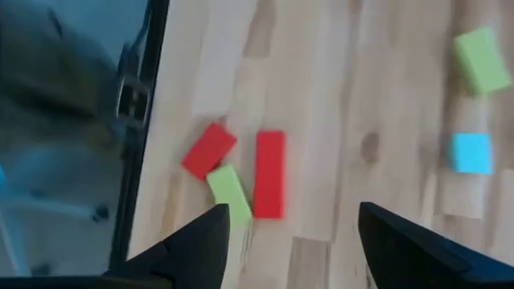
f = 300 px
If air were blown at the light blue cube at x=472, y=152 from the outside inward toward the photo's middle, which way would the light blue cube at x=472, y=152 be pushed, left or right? Left.
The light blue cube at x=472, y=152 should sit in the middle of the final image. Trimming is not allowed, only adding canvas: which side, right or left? Right.
